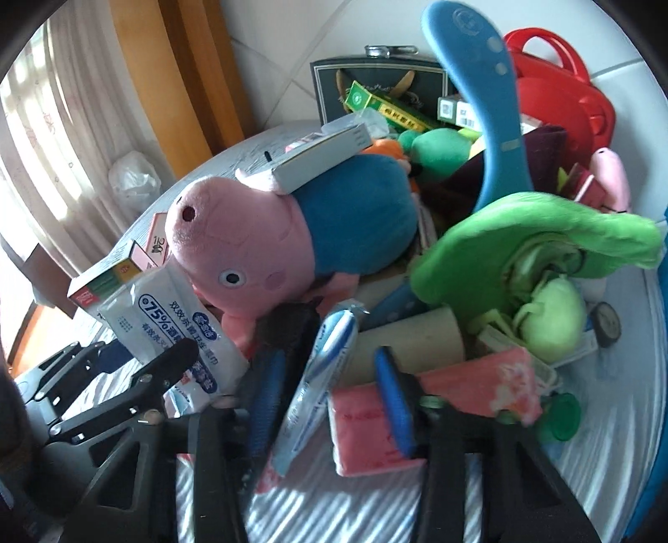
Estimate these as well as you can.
Question: Checking: how far is the surface at x=479, y=388 from my camera right now?
Answer: 10.6 centimetres

Question: Which object lies further away from the lens, the surface at x=239, y=294 or the surface at x=496, y=247?
Answer: The surface at x=239, y=294

Question: whats closer to the camera the surface at x=492, y=193 or the surface at x=301, y=132
Answer: The surface at x=492, y=193

Question: Is the camera closer to the surface at x=188, y=424 than to the surface at x=520, y=386? Return a boolean.
Answer: True

Question: Next, the distance between the surface at x=301, y=132 and the surface at x=239, y=294.
Answer: 56.3 centimetres

Question: Can you measure the surface at x=492, y=193 to the surface at x=496, y=247?
Answer: 3.9 centimetres

Question: Calculate the distance from the surface at x=520, y=386 to the surface at x=188, y=424.
Answer: 15.6 centimetres

